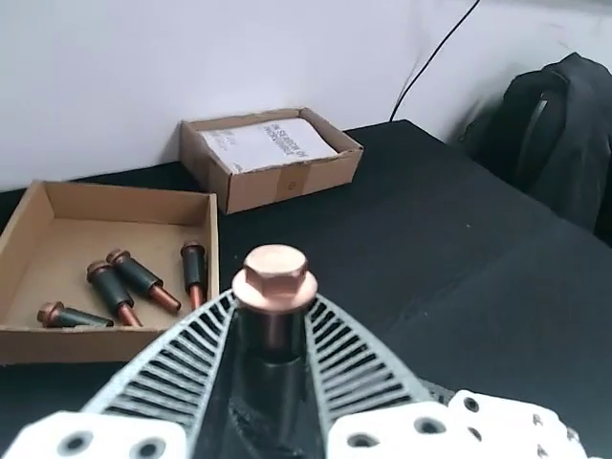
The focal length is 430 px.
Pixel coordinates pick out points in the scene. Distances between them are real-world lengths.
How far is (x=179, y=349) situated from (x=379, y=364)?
4.3 cm

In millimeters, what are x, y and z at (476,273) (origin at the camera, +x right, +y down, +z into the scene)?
(198, 54, 478)

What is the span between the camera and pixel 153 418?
0.079 m

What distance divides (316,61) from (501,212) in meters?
0.322

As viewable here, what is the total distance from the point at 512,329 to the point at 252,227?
27.5 centimetres

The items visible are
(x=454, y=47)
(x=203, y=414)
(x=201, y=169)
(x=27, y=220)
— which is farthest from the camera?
(x=454, y=47)

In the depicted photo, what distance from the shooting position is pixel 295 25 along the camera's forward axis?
51.7 cm

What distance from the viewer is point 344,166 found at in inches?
21.64

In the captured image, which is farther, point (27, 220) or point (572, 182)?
point (572, 182)

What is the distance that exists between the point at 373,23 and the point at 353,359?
1.958 ft

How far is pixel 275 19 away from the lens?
0.494m

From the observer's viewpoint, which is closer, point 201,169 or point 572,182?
point 201,169

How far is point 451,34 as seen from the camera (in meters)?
0.717

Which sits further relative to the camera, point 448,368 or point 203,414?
point 448,368

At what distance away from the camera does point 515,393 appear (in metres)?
0.371

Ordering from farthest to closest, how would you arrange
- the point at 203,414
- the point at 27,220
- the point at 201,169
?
1. the point at 201,169
2. the point at 27,220
3. the point at 203,414

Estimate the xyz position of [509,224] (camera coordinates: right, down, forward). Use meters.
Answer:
(0.280, -0.001, 0.575)

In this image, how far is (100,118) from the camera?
44.2cm

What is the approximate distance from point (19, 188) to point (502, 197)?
23.72 inches

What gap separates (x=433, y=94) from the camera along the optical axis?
80.0cm

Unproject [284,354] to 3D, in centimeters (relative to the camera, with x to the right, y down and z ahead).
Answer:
(-0.3, 3.5, 11.9)

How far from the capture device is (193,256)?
388 millimetres
